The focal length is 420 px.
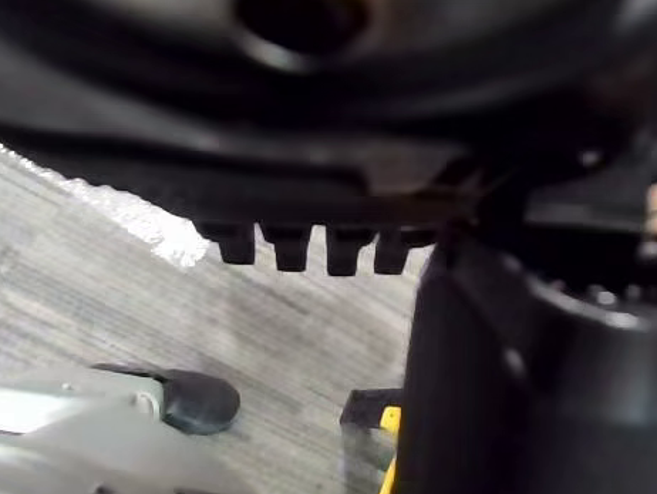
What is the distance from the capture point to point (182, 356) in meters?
0.576

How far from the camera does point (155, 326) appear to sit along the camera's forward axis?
576 mm

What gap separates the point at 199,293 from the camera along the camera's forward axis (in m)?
0.606

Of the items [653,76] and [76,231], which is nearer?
[653,76]

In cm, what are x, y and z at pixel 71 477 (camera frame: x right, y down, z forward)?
(-7.3, 6.5, 11.5)

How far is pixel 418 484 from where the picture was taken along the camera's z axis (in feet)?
0.225

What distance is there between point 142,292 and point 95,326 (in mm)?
72

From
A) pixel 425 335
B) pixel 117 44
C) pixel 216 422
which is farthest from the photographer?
pixel 216 422

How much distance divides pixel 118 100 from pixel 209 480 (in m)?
0.143

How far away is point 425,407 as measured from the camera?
0.225 feet

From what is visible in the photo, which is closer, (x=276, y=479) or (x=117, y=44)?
(x=117, y=44)

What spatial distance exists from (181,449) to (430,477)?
0.129 metres

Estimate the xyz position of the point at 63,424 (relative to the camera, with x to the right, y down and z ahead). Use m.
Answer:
(-0.096, 0.064, 0.147)

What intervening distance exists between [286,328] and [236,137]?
608 mm

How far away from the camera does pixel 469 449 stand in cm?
5.9

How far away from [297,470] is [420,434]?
607 millimetres

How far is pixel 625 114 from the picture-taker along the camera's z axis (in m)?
0.053

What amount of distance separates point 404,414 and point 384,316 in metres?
0.639

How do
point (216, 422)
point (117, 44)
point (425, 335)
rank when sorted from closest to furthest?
point (117, 44), point (425, 335), point (216, 422)

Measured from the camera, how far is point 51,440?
5.25 inches

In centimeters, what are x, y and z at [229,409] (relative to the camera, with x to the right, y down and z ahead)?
(-12.8, 21.0, 53.1)

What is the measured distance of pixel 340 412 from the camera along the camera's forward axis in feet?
2.087
